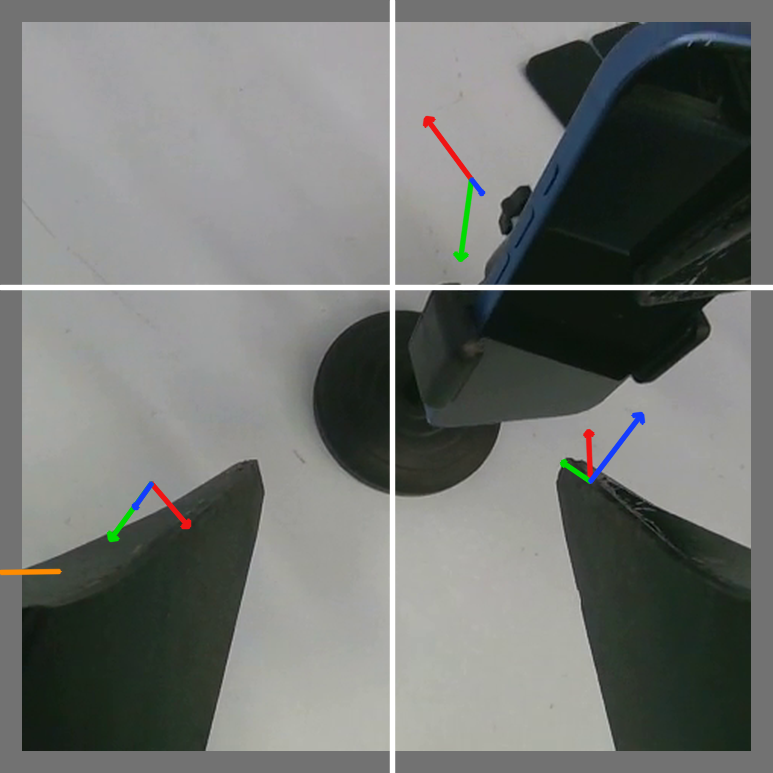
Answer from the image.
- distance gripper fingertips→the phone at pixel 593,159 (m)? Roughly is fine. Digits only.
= 0.08
